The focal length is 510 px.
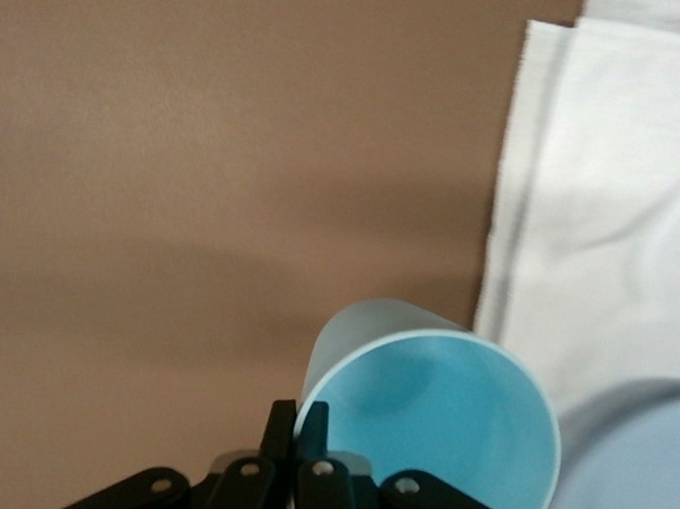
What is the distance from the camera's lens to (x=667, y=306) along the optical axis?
12.09 inches

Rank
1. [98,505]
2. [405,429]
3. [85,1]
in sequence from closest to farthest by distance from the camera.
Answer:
[98,505], [405,429], [85,1]

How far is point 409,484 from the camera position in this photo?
109 mm

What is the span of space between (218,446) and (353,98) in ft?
0.739

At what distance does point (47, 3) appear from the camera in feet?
0.874

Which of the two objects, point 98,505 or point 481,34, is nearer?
point 98,505

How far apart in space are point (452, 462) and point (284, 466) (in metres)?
0.086

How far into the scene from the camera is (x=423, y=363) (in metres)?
0.219

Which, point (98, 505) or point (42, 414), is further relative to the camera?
point (42, 414)

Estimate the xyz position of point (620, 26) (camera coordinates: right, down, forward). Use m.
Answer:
(0.154, -0.125, 0.281)

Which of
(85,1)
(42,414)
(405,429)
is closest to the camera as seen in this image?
(405,429)

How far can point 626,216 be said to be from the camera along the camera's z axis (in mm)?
297

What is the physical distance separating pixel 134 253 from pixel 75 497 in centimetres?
16.5

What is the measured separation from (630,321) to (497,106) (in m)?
0.153

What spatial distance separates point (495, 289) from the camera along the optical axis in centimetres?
30.3

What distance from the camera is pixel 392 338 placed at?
0.146 m

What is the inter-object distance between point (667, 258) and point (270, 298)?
0.236m

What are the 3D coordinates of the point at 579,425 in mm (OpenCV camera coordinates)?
(151, 108, 319)

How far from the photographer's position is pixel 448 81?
0.931 ft

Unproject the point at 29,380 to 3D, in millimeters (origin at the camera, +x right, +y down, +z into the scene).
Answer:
(-188, 76, 301)

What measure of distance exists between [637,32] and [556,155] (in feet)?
0.257

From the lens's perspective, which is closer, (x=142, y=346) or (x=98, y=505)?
(x=98, y=505)

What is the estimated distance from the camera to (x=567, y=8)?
0.280 m
